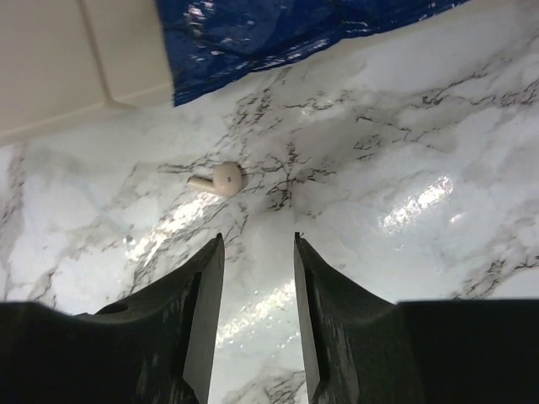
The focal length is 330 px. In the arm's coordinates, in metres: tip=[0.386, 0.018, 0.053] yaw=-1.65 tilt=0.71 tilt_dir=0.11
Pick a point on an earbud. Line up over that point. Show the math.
Earbud: pixel (227, 184)
Where the gripper would land: (272, 226)
Offset right in the image ~ -0.021 m
Offset up in the image ~ 0.024 m
Image right, in the arm's axes = (cos(yaw), sin(yaw)) = (cos(-1.65), sin(-1.65)) = (-0.079, -0.997)
Image up, in the arm's axes = (-sin(yaw), cos(yaw)) = (0.997, -0.079)
Move = offset right * image right + offset up * image up = -0.021 * (-0.079, -0.997) + 0.024 * (0.997, -0.079) = (0.026, 0.019) m
Target = tip + move = (0.386, 0.018) + (0.026, 0.019) = (0.412, 0.037) m
Distance to move = sqrt(0.026**2 + 0.019**2) = 0.032 m
Lined up already (within 0.02 m)? 0.032 >= 0.02, so no
